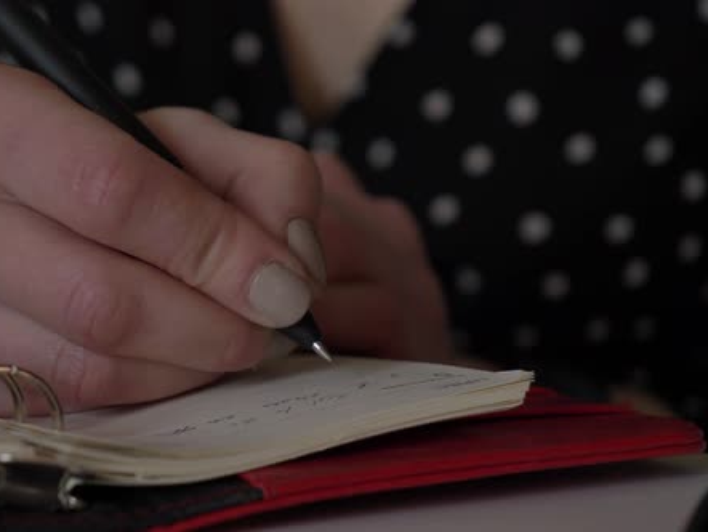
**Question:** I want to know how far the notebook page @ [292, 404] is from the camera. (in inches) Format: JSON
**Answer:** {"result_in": 11.6}

